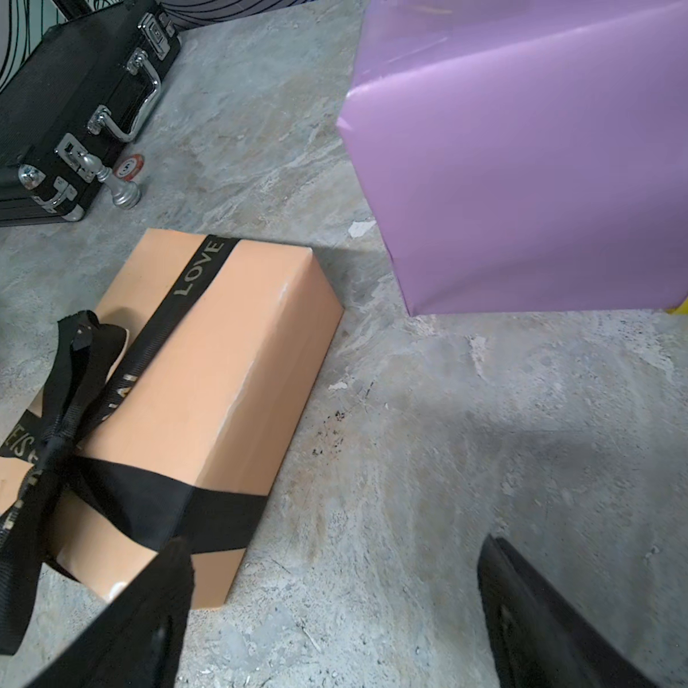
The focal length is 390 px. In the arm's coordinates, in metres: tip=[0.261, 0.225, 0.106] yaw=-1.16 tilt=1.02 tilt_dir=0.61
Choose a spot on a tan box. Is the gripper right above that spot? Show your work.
Tan box: at (203, 423)
Spot straight below the gripper: (397, 571)
Gap right in the picture ≈ -0.073 m
Gap up in the picture ≈ 0.053 m
Picture right, in the arm's axes = (cos(yaw), sin(yaw)) = (cos(-1.16), sin(-1.16)) = (0.399, -0.917)
Picture up, in the arm's axes = (-sin(yaw), cos(yaw)) = (0.917, 0.399)
Move = gap right · picture right + gap up · picture up = -0.073 · (0.399, -0.917) + 0.053 · (0.917, 0.399) = (0.019, 0.088) m
New position = tip + move = (0.261, 0.225) + (0.019, 0.088) = (0.280, 0.313) m
Length of the move = √(0.019² + 0.088²) = 0.090 m
Lined up (within 0.02 m)? 0.090 ≥ 0.02, so no
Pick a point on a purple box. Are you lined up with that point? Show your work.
Purple box: at (574, 141)
Spot straight below the gripper: (397, 571)
Gap right in the picture ≈ 0.083 m
Gap up in the picture ≈ 0.109 m
Picture right, in the arm's axes = (cos(yaw), sin(yaw)) = (cos(-1.16), sin(-1.16)) = (0.399, -0.917)
Picture up, in the arm's axes = (-sin(yaw), cos(yaw)) = (0.917, 0.399)
Move = gap right · picture right + gap up · picture up = 0.083 · (0.399, -0.917) + 0.109 · (0.917, 0.399) = (0.133, -0.033) m
New position = tip + move = (0.261, 0.225) + (0.133, -0.033) = (0.394, 0.192) m
Length of the move = √(0.133² + (-0.033)²) = 0.137 m
Lined up (within 0.02 m)? 0.137 ≥ 0.02, so no
